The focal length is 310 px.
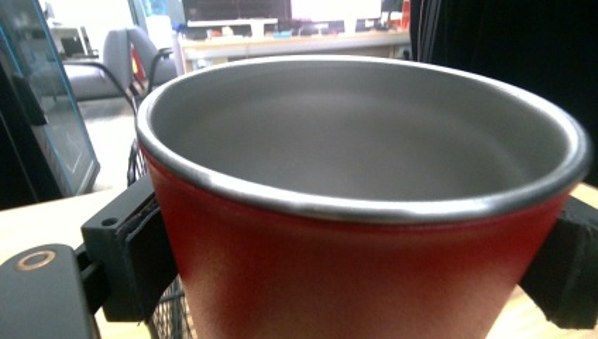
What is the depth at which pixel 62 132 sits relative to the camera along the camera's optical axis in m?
1.400

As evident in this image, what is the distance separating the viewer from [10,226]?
1.269ft

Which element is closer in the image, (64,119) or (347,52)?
(64,119)

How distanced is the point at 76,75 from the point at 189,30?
1585 millimetres

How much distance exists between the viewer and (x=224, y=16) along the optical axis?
5.864 feet

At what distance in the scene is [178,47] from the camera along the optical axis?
66.09 inches

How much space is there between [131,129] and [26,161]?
1614mm

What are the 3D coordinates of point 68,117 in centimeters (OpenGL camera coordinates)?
(-112.8, 25.3, -148.4)

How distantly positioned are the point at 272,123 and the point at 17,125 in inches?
52.46

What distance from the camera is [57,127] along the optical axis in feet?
4.431

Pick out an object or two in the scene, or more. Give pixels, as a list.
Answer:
- cup (351, 269)

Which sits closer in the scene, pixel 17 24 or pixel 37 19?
pixel 17 24

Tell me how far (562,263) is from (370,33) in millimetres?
1922

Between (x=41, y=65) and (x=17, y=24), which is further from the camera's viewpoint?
(x=41, y=65)

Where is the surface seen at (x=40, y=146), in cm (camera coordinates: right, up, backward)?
(-97.8, 8.9, -114.6)

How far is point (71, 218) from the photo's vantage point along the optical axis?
0.400 metres

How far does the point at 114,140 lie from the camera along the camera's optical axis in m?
2.386

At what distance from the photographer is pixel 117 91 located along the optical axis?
2.876 meters
